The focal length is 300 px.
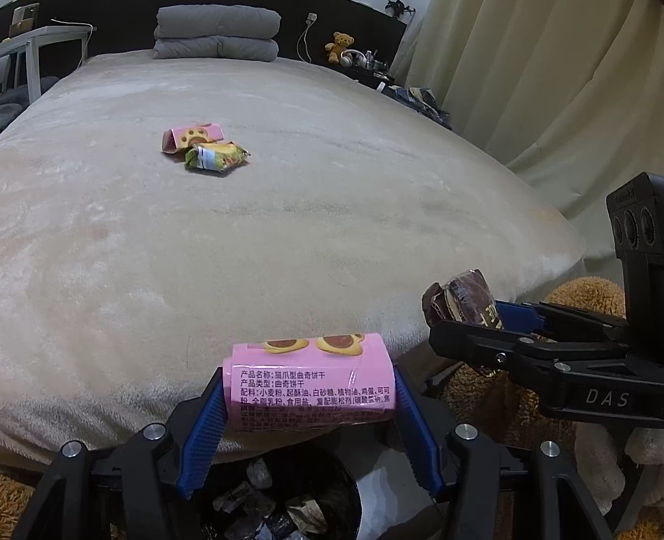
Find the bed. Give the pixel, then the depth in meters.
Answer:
(261,225), 0.241 meters

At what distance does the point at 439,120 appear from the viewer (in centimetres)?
153.2

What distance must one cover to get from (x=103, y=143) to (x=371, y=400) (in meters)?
0.381

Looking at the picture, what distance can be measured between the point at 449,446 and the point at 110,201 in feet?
0.904

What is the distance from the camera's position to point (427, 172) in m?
0.476

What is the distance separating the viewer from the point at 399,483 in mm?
530

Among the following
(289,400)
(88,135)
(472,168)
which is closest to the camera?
(289,400)

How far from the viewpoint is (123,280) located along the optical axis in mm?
158

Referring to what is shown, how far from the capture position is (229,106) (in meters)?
0.440

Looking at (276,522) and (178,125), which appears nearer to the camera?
(178,125)

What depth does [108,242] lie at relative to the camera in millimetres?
172

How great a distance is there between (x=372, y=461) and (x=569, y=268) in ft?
1.982

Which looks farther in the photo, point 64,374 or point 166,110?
point 166,110

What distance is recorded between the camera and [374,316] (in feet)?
0.740

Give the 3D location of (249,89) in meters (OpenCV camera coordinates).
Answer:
(-0.179, -0.418, 0.591)

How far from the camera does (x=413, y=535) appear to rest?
440 millimetres

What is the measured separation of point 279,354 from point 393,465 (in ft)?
2.041

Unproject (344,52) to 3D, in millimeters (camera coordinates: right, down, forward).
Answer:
(116, -1528, 1743)
